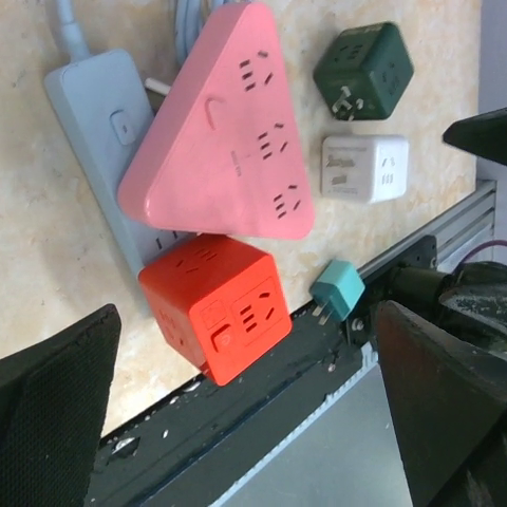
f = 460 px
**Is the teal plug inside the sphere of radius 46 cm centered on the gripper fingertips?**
Yep

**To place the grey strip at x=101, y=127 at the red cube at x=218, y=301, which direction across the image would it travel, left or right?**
right

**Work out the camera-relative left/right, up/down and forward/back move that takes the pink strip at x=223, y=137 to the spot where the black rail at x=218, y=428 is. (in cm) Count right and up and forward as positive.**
-1.2, -21.1, 13.3

